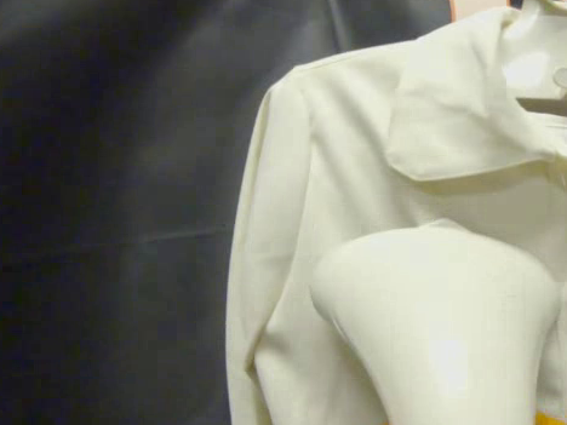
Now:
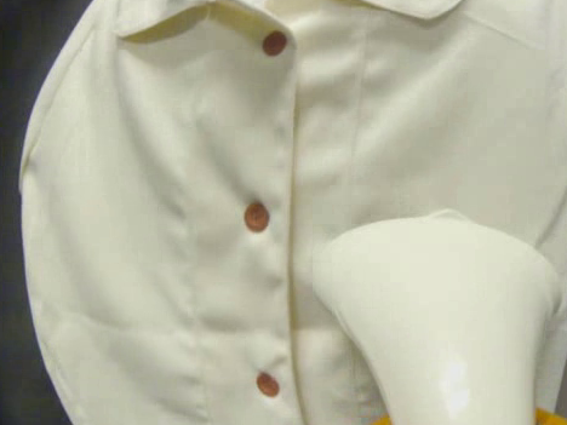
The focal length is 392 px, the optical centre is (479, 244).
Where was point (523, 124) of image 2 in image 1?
out of view
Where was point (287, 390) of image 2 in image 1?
out of view
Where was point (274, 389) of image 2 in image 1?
out of view
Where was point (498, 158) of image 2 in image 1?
out of view
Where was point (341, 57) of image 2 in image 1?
out of view
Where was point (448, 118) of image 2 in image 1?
out of view
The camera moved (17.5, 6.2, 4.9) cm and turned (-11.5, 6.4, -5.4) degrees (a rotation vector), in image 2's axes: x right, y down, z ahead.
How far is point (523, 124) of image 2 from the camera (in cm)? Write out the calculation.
Same point in image 1: out of view, so can't triangulate
Depth by eye ≈ 18.8 cm
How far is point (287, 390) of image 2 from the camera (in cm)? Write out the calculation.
Same point in image 1: out of view, so can't triangulate
Depth by eye ≈ 17.3 cm
